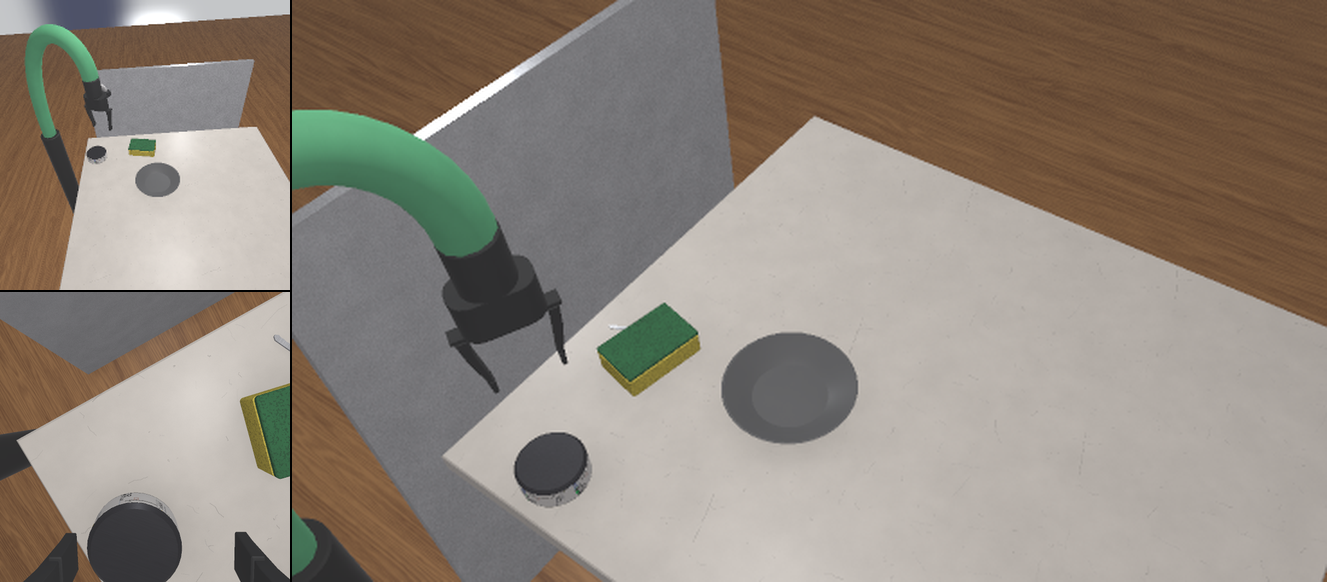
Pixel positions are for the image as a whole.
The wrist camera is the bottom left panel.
Question: checking depth order, the spot at column 27, row 394 or the can at column 134, row 543 nearer the camera?
Answer: The can at column 134, row 543.

Question: checking depth order, the spot at column 70, row 489 or the spot at column 19, row 580 nearer the camera?
Answer: The spot at column 70, row 489.

Question: Between the can at column 134, row 543 and the spot at column 27, row 394, how far is it?
Answer: 95.7 cm.

Question: Report the depth value at the spot at column 210, row 470.
Answer: 24.4 cm.

Question: Could you estimate how far the spot at column 212, row 548 is from the camera?
Answer: 25.2 cm.

Question: distance from the spot at column 19, row 580 to the spot at column 226, row 577?
Answer: 115.7 cm.

Question: distance camera the spot at column 175, row 463
Answer: 24.3 cm.

Question: the camera and the spot at column 226, row 577 less than 10 cm apart?
Answer: Nope.

